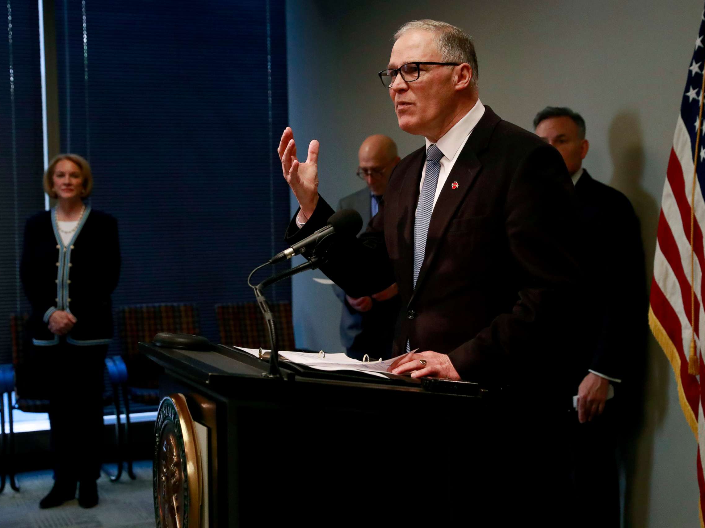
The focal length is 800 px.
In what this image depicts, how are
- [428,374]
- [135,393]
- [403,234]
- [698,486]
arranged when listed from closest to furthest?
1. [428,374]
2. [403,234]
3. [698,486]
4. [135,393]

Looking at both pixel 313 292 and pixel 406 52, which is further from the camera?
pixel 313 292

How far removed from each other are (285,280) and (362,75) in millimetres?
1892

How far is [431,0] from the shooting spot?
15.3 ft

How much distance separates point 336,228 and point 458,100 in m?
0.57

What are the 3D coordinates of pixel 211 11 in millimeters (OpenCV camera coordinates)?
(-1095, -1959, 6177)

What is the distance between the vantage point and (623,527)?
3385 millimetres

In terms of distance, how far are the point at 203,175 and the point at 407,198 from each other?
4340mm

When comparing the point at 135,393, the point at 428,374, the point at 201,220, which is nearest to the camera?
the point at 428,374

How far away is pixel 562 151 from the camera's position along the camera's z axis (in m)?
3.32

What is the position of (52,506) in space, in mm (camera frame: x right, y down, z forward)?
(-1680, 1361, 4469)

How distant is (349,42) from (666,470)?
3.63 meters

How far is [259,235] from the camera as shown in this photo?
20.5 feet

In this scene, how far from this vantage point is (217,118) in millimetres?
6173

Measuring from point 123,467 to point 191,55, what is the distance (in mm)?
3087

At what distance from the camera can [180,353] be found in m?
1.65

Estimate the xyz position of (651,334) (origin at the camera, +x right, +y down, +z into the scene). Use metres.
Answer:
(1.21, 0.29, 3.21)

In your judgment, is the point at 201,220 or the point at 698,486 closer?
the point at 698,486

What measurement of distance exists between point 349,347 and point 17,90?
3222mm

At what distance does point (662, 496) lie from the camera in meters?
3.16

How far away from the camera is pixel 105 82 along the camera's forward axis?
5.86m

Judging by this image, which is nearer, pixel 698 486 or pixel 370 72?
pixel 698 486

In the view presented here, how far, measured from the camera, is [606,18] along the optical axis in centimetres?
335
